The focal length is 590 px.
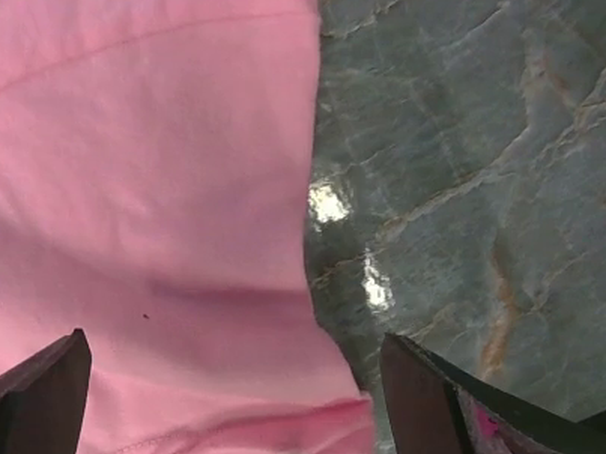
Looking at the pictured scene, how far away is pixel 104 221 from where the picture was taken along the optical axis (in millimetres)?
181

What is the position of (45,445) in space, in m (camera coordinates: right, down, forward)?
(-0.050, 0.043, 0.108)

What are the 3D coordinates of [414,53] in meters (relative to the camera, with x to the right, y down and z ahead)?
(0.034, -0.053, 0.188)

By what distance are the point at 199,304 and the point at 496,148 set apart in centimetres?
10.6

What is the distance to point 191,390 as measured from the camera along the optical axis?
18.6 cm

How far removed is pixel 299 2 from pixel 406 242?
8.1 centimetres

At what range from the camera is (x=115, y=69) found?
17.9 centimetres

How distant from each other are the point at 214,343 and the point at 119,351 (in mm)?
31

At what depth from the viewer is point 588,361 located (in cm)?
19.9

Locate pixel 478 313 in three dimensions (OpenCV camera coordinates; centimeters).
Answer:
(5.6, 2.8, 19.5)

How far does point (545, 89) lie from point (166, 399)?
154 mm

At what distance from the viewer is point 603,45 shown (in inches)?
7.58

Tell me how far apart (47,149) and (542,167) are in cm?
15.5

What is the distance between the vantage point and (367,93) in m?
0.187

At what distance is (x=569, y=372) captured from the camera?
19.8cm

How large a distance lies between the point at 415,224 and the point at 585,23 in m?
0.079

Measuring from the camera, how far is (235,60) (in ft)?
0.597

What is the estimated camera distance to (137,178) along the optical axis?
18.2 cm

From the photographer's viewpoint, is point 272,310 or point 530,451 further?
point 272,310

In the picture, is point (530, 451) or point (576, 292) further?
point (576, 292)
